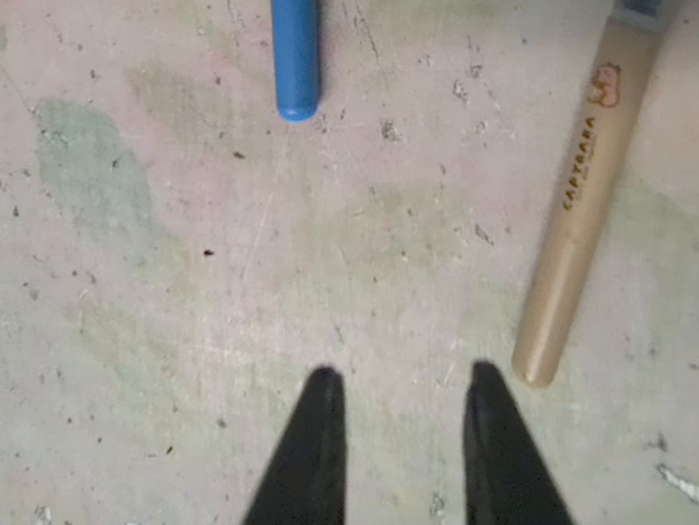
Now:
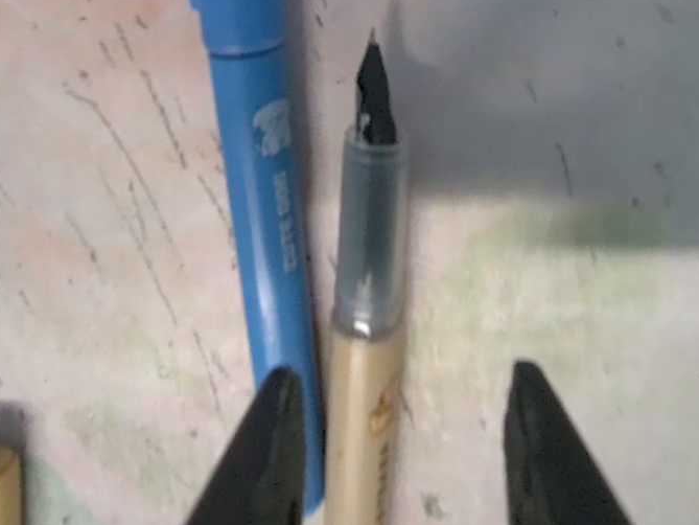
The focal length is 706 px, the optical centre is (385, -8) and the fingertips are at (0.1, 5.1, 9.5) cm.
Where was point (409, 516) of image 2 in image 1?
[371, 140]
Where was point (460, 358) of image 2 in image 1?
[414, 6]
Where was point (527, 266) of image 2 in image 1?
out of view
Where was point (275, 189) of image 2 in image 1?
out of view
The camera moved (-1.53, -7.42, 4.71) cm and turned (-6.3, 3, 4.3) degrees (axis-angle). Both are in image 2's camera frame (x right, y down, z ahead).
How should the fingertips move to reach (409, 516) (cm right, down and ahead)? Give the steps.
In image 1: (371, 140)
Lens distortion: small
Without the rotation = (371, 140) rotated by (6.3, -3, -4.3) degrees = (343, 63)
Shift in y = 63 - 516 = -453 px
Pixels from centre = 63 - (-8) = 71 px
Depth = (focal length · move down - pixels from centre · move ahead) / shift = (706 · (-7.42) - 71 · 4.71) / (-453) = (-5238.52 - 334.41) / (-453) = -5572.93 / (-453) = 12.3 cm
Right of the camera ≈ 0.4 cm
Down from the camera ≈ 8.5 cm
From the fingertips = (right, down, depth) - fingertips = (0.4, 8.5, 12.3) - (0.1, 5.1, 9.5) = (0.3, 3.4, 2.8) cm
Between the fingers? no
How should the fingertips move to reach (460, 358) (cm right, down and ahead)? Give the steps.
In image 1: (414, 6)
Lens distortion: small
Without the rotation = (414, 6) rotated by (6.3, -3, -4.3) degrees = (375, -73)
Shift in y = -73 - 358 = -431 px
Pixels from centre = -73 - (-8) = -65 px
Depth = (focal length · move down - pixels from centre · move ahead) / shift = (706 · (-7.42) - (-65) · 4.71) / (-431) = (-5238.52 - (-306.15)) / (-431) = -4932.37 / (-431) = 11.4 cm
Right of the camera ≈ 1.2 cm
Down from the camera ≈ 5.5 cm
From the fingertips = (right, down, depth) - fingertips = (1.2, 5.5, 11.4) - (0.1, 5.1, 9.5) = (1.1, 0.4, 1.9) cm
Between the fingers? no
